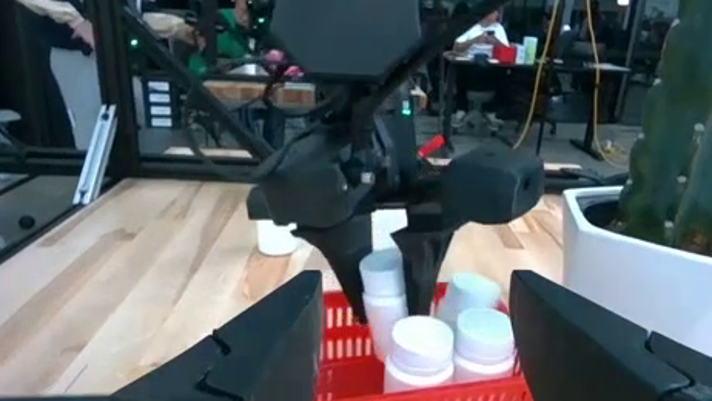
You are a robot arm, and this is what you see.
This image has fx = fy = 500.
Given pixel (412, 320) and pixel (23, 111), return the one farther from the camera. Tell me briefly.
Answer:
Pixel (23, 111).
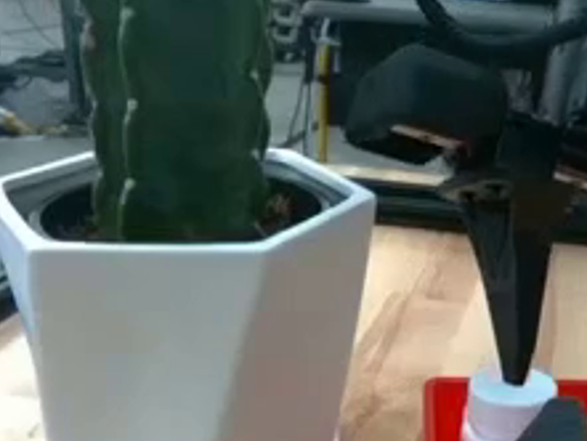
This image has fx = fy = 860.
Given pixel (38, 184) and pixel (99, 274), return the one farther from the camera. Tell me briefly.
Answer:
Pixel (38, 184).
